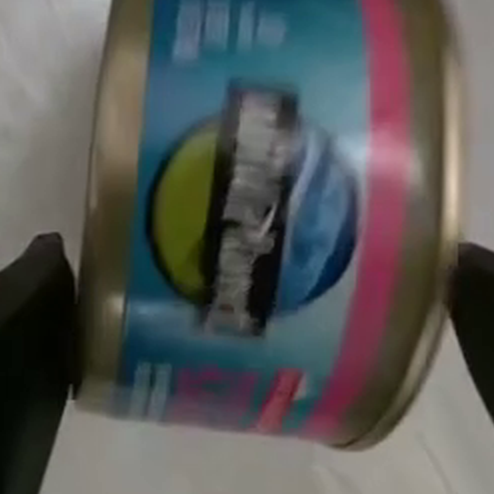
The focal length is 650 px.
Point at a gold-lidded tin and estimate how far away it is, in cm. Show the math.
Position in the image: (271, 239)
Opposite edges: (91, 175), (459, 209)
Size in the image = sqrt((459 - 91)^2 + (209 - 175)^2) = 370 px
True size: about 4.9 cm
Depth = focal length * true size / size in the image = 650 * 4.9 / 370 = 8.6 cm
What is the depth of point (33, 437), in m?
0.08
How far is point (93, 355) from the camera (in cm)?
8.8
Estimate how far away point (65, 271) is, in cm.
9.6
